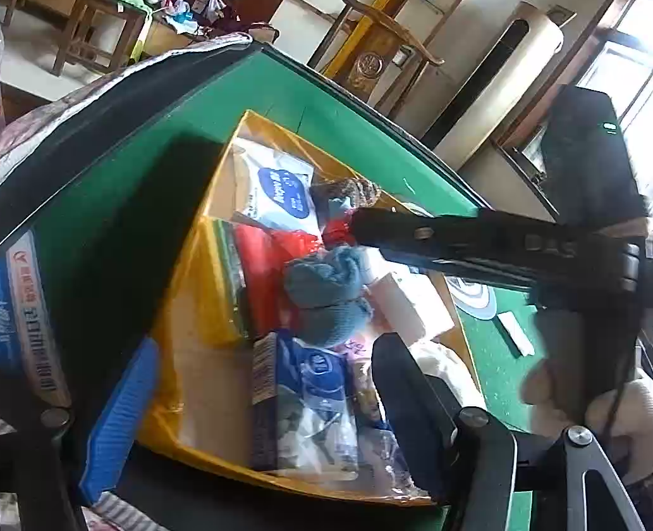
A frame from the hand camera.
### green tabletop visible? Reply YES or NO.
YES

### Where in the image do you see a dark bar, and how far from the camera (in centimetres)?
(493, 243), 13 cm

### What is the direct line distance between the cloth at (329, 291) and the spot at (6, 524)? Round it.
around 18 cm

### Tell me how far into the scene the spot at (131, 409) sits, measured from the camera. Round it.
around 8 cm

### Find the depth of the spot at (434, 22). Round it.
around 205 cm

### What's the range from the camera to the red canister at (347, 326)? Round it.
can't see any red canister

